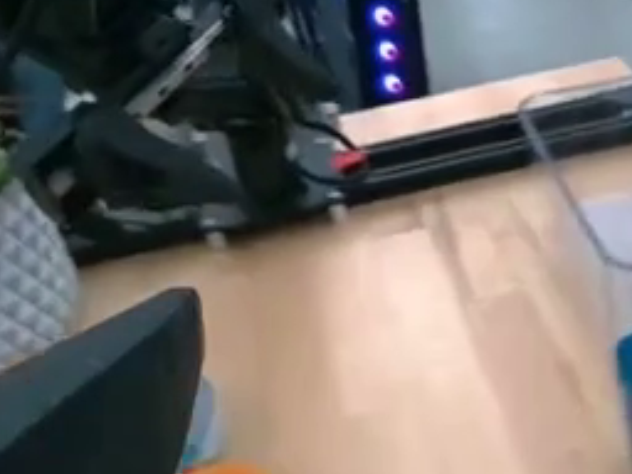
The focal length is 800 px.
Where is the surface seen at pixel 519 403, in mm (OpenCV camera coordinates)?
(125, 102, 486)

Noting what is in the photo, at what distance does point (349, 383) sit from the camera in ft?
1.754

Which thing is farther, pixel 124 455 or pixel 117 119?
pixel 117 119

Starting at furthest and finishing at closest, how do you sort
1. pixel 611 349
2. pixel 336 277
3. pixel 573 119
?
pixel 573 119
pixel 336 277
pixel 611 349

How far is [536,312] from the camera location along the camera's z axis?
550mm

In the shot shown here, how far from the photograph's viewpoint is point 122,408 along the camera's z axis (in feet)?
0.286

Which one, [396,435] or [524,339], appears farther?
[524,339]

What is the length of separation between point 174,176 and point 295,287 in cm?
25.7

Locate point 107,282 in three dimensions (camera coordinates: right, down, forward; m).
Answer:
(-0.169, 0.036, 0.694)

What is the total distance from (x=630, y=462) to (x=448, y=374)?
0.129m

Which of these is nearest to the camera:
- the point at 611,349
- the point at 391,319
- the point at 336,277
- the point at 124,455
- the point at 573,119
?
the point at 124,455

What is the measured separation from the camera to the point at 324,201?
2.297 ft

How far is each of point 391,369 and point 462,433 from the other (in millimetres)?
76

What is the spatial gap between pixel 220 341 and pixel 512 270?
0.221 m

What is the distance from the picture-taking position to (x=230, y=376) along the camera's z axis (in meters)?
0.566

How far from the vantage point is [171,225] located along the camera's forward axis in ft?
2.343

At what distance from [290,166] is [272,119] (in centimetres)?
5.0

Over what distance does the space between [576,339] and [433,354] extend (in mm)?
95

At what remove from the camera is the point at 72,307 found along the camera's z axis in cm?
65.6

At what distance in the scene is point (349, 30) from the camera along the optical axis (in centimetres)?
247.5

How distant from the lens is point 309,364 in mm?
560

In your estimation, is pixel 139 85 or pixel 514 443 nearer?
pixel 139 85

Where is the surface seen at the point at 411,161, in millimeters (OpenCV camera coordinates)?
(90, -70, 738)
